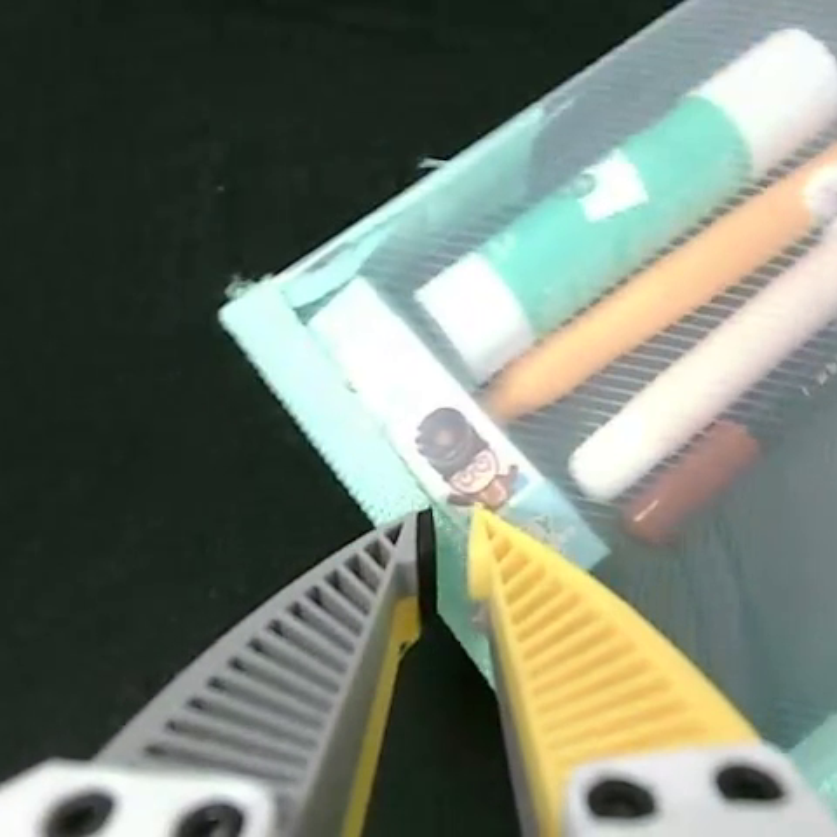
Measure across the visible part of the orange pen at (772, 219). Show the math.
Actual size ≈ 1.1 cm
Edges: (757, 196), (790, 247)
Size in the image = √((790 − 757)² + (247 − 196)²) = 61 px
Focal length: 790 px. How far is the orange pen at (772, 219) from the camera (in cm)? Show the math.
Distance from the camera = focal length × actual size / size in the image = 790 × 1.1 / 61 = 14.2 cm
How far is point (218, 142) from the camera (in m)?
0.15
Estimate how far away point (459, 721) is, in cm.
14.1
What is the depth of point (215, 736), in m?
0.08
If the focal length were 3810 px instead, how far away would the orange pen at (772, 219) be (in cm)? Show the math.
Distance from the camera = focal length × actual size / size in the image = 3810 × 1.1 / 61 = 68.7 cm
